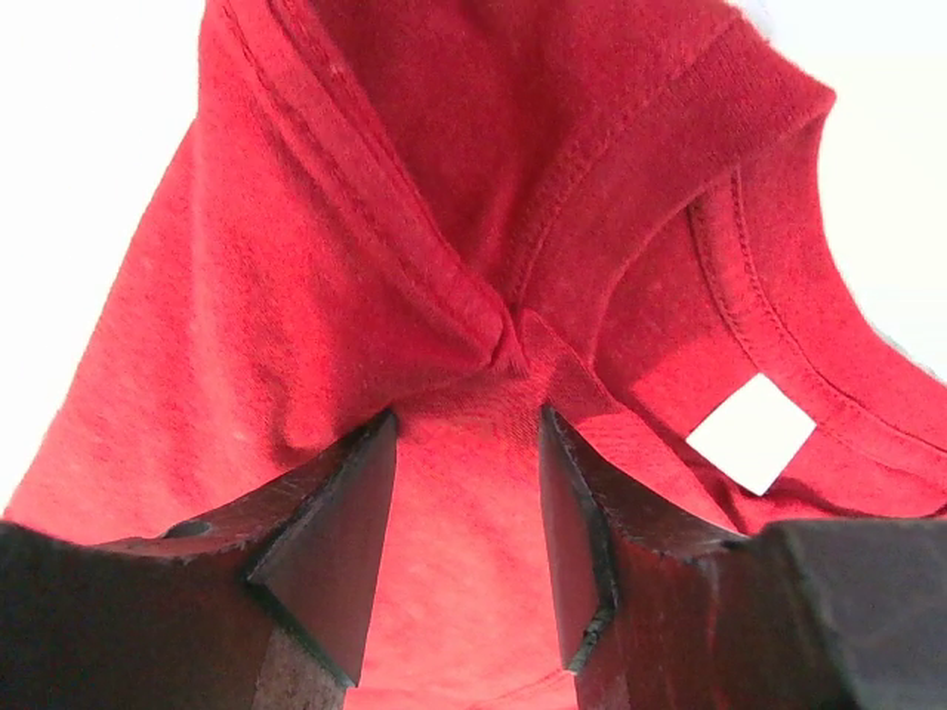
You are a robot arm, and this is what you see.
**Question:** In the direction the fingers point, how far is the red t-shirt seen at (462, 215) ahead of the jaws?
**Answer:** 2.1 centimeters

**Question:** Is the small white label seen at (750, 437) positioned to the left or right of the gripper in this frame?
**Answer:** right

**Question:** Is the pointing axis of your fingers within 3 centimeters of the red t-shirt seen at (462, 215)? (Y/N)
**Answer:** N

